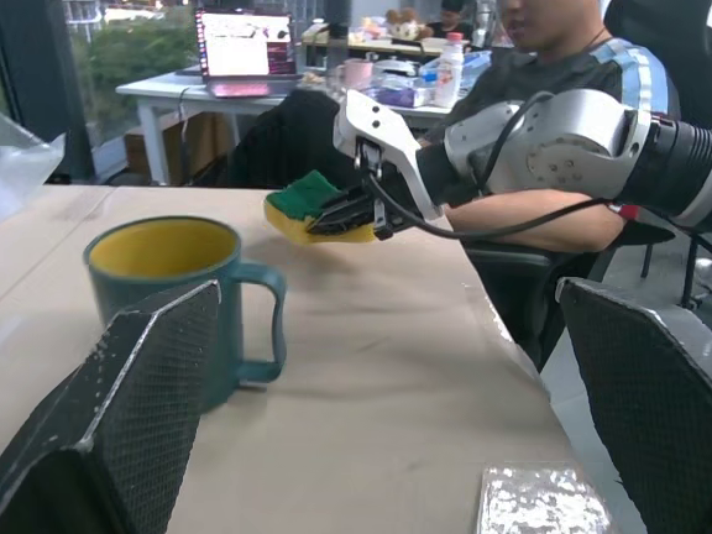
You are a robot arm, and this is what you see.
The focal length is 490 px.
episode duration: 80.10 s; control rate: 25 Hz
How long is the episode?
The episode lasts 80.10 s.
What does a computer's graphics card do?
It processes and renders images for display on the screen.
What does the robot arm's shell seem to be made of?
It seems to be made of smooth metal or hard plastic, with black parts at the joints.
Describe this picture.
A robot arm holds a green and yellow sponge over a table with a teal mug on it, while a person sits behind and a laptop is open on a desk in the background.
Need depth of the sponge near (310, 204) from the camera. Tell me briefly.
Estimated at 44.3 cm.
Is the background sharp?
No, the background looks somewhat soft and grainy.
